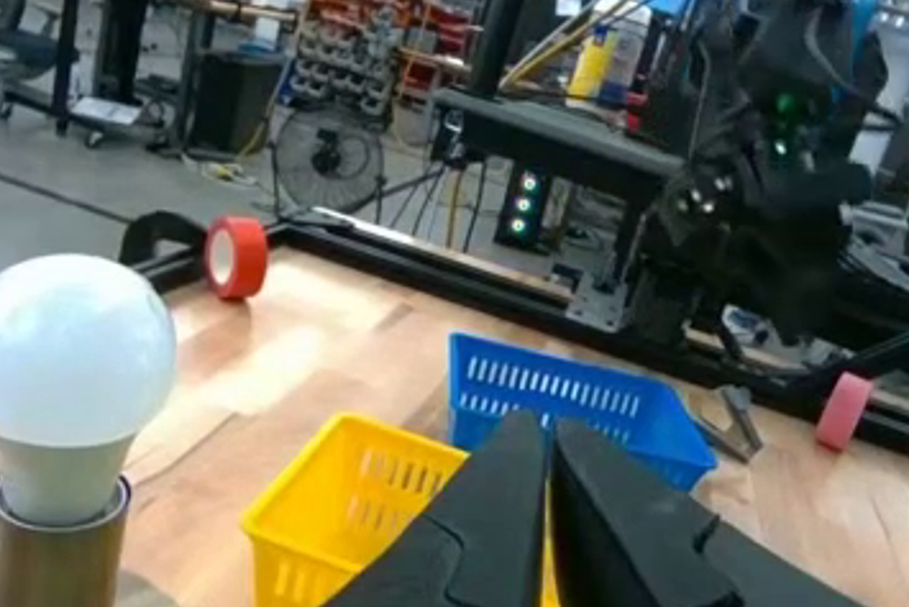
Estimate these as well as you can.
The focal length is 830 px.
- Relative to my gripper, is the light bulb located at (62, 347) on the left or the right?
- Hmm, left.
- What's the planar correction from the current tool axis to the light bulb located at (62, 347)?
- You'd move 11.3 cm left and 2.6 cm down.
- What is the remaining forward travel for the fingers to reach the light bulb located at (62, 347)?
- Still 9.5 cm.
